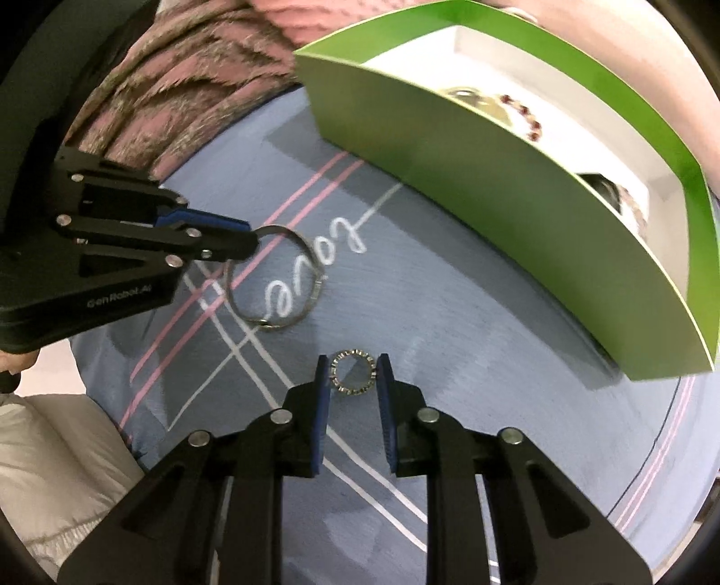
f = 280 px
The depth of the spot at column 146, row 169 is 17.3 cm.
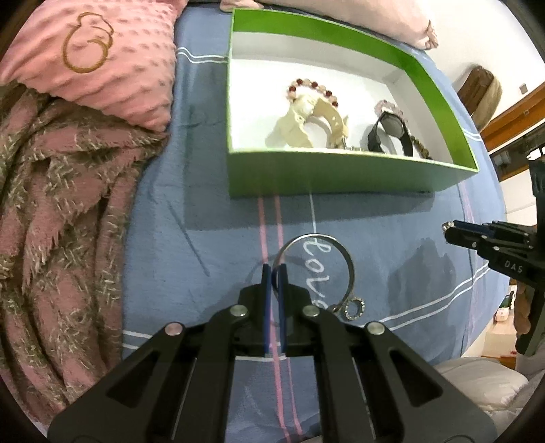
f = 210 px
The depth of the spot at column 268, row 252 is 16.2 cm.
